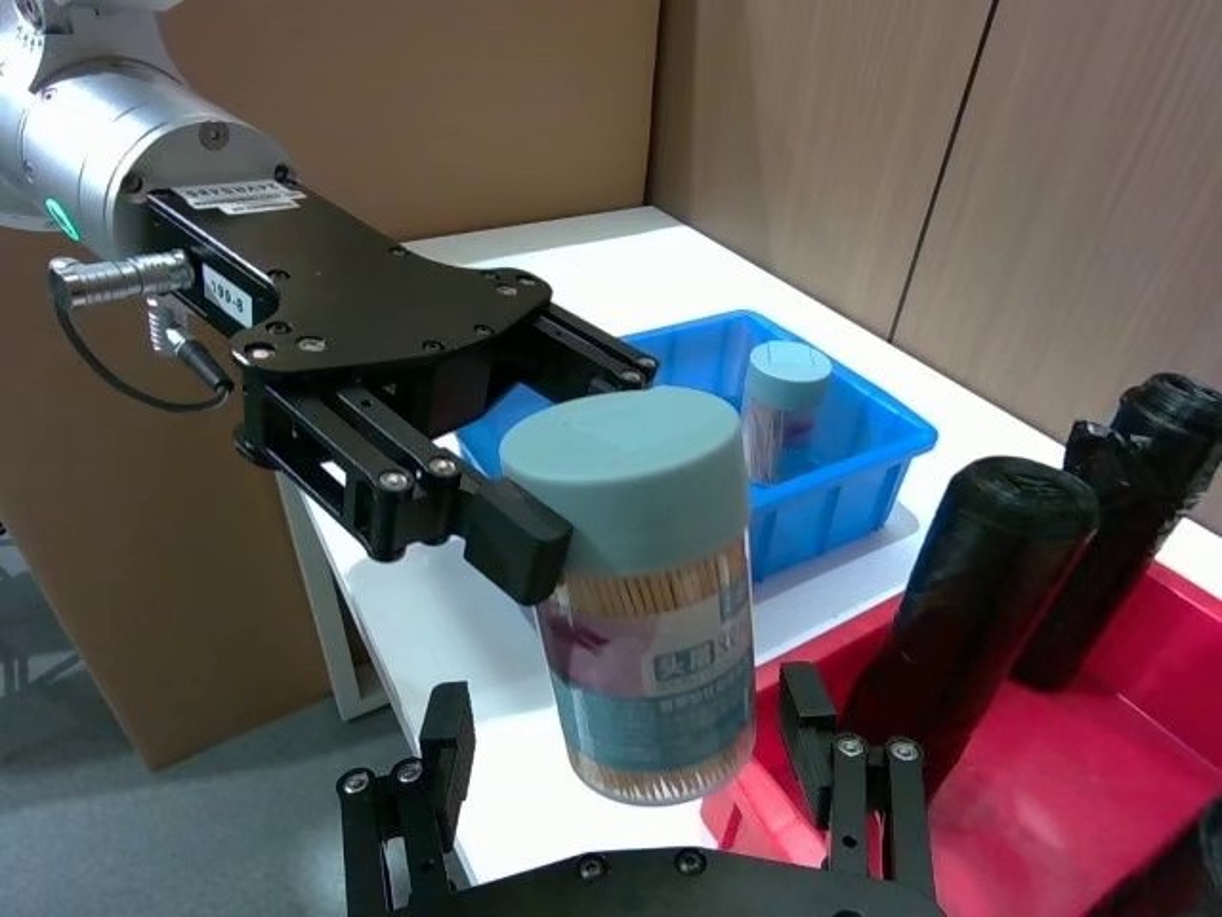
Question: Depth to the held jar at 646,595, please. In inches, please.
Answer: The depth is 5.5 in.

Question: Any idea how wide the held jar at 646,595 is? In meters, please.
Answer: roughly 0.043 m

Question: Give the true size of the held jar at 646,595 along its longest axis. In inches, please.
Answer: It's 3.5 in long.

